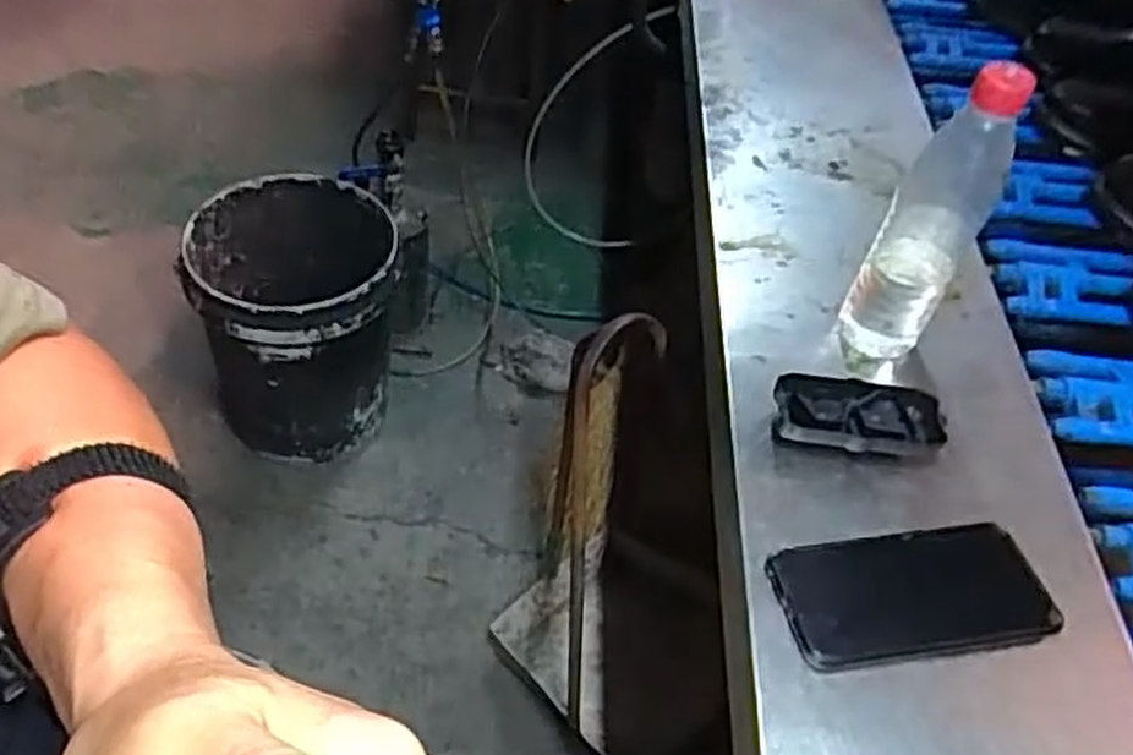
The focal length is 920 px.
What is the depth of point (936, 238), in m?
0.61
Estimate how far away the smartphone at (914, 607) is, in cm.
56.4
